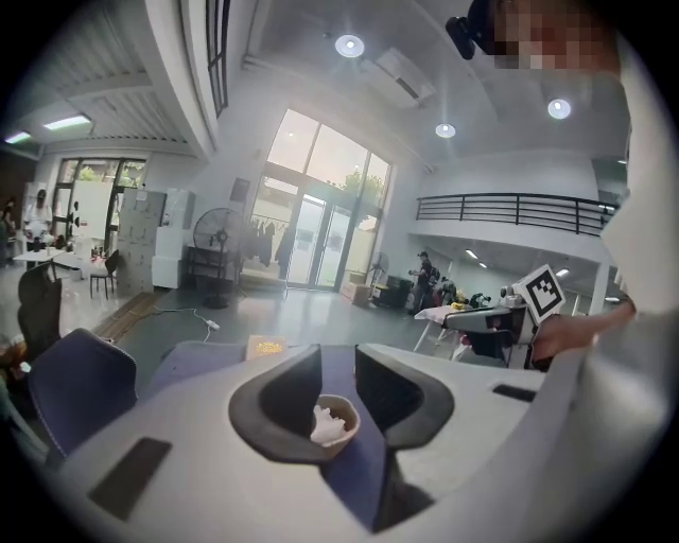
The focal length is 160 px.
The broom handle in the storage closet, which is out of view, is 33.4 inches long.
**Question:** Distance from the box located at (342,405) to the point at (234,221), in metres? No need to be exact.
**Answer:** 2.5 m or so.

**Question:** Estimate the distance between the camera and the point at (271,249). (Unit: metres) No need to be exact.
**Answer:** Approximately 3.0 m.

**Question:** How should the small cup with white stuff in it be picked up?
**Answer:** Grip it gently by its sides and keep it upright so that the white contents don't fall out.

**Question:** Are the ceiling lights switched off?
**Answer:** No, they're on.

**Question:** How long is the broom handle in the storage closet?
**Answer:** 33.4 inches

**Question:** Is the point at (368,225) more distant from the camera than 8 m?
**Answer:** no

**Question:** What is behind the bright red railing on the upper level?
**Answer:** The railing on the upper level is black, not red, and there is a plain pale wall behind it.

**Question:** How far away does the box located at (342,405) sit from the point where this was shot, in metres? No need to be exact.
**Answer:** About 0.4 m.

